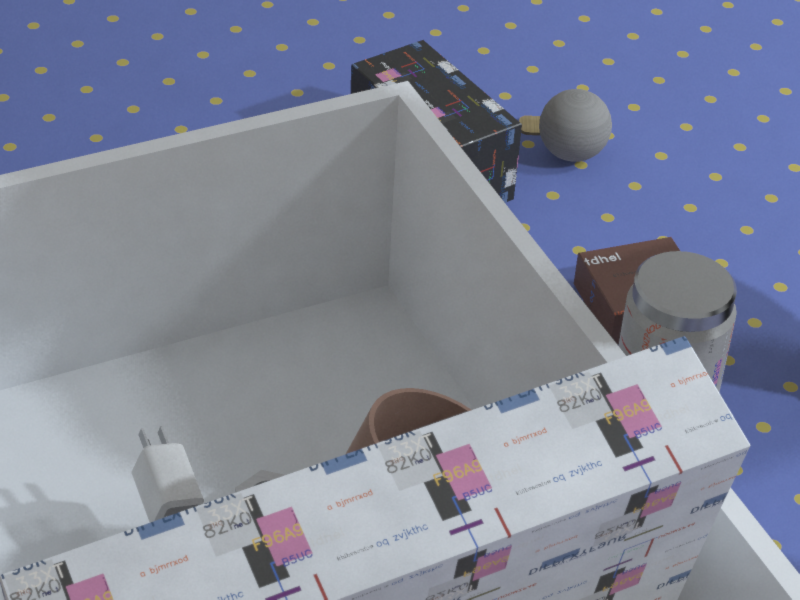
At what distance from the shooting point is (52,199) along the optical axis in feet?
3.851

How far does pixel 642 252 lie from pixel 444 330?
17.2 centimetres

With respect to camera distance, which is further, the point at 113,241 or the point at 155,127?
the point at 155,127

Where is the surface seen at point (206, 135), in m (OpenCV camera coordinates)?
(-0.124, -0.105, 1.201)

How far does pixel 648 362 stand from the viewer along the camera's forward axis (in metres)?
0.832

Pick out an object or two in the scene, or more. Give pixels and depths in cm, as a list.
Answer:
- ball (575, 125): 144.1 cm

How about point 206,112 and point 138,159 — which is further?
point 206,112

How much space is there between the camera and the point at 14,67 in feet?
5.059

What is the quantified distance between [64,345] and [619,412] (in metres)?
0.543

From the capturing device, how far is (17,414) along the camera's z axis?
1.239m

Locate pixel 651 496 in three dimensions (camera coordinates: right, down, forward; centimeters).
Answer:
(10.9, 8.5, 81.2)

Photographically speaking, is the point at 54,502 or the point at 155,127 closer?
the point at 54,502

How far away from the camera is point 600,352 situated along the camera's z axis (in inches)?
41.90

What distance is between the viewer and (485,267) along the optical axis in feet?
3.883

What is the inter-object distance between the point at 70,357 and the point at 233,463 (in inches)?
5.57

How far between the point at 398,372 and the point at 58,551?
0.269 m

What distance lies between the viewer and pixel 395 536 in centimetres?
77.7

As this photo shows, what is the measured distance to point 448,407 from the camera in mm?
1067
